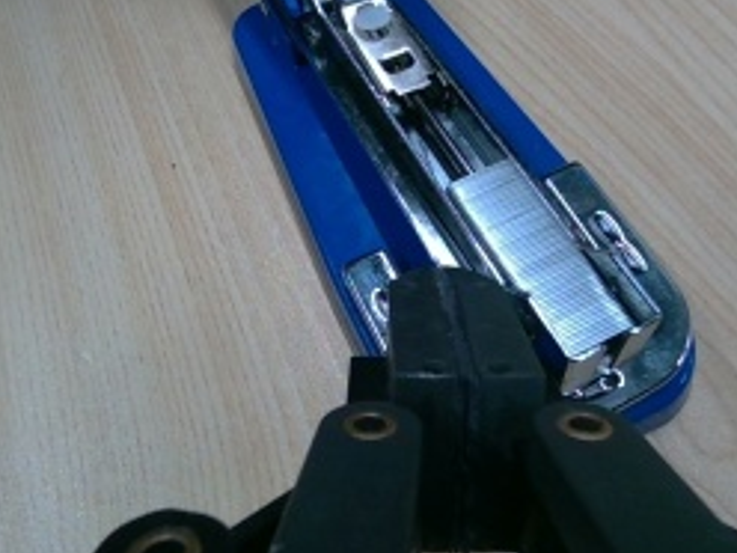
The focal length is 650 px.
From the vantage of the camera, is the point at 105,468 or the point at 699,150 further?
the point at 699,150

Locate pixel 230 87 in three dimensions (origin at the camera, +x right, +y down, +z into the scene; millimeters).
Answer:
(-36, -49, 170)

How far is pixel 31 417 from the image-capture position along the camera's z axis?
132 millimetres

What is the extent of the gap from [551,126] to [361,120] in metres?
0.051

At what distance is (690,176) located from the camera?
0.144 m

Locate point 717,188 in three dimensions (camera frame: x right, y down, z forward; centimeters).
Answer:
(7.8, -2.0, 14.2)

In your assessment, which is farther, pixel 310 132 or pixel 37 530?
pixel 310 132

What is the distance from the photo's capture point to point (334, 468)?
61 millimetres

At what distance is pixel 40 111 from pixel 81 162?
2.3cm

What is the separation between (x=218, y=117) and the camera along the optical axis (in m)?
0.165

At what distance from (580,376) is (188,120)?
0.119 meters

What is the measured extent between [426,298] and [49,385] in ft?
0.292

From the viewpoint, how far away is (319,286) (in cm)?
14.0

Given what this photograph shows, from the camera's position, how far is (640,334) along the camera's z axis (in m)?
0.094

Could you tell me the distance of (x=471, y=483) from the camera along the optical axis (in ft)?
0.240

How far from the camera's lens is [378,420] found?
2.71 inches

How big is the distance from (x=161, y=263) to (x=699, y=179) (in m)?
0.123

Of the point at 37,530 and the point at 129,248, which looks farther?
the point at 129,248

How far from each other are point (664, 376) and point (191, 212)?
0.106 metres

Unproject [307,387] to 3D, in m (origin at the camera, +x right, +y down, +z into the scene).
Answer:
(-0.012, 0.022, 0.129)

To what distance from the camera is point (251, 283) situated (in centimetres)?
14.2
